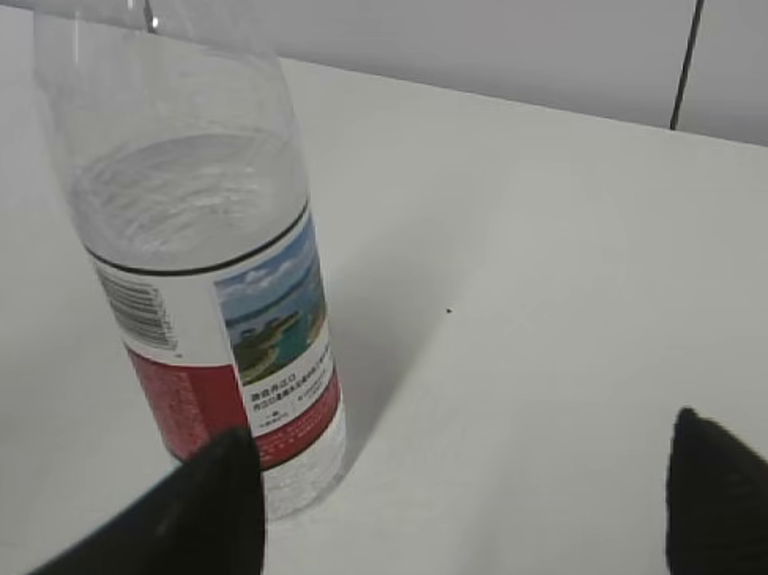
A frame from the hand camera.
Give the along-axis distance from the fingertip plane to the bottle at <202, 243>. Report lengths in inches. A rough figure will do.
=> Around 4in to go.
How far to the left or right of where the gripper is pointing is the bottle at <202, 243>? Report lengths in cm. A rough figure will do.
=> 7cm left, roughly.
